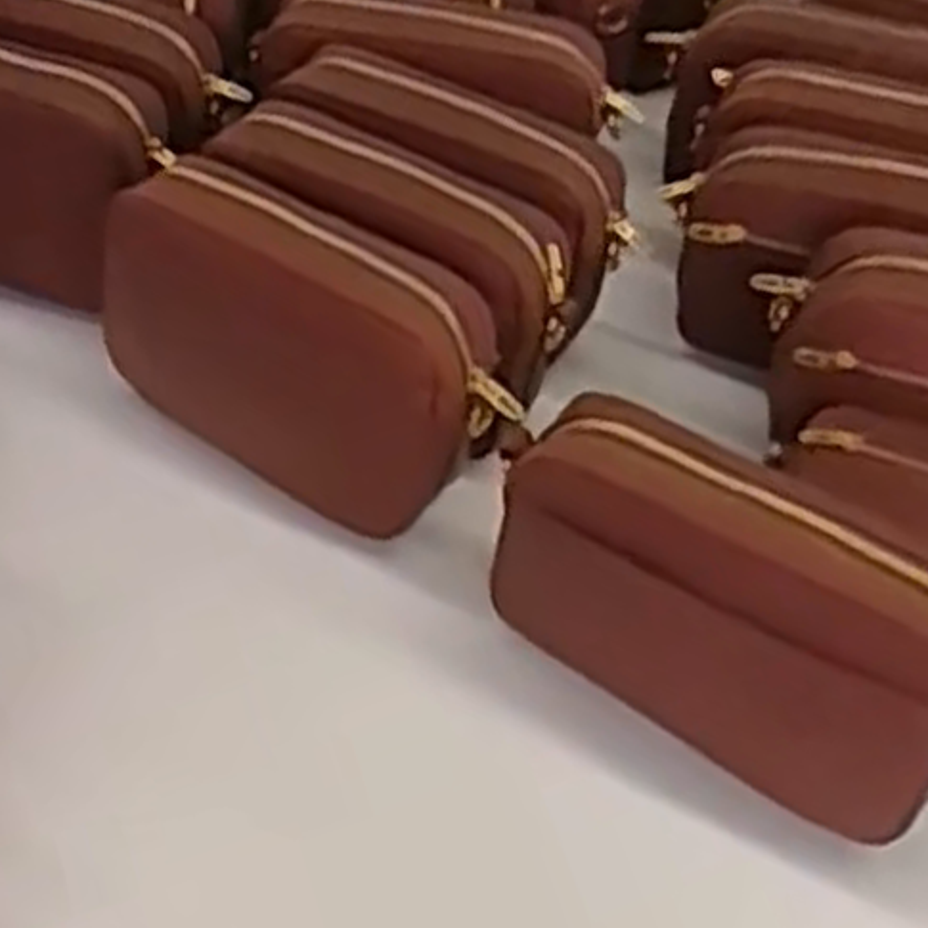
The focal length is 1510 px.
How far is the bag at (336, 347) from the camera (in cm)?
71.2
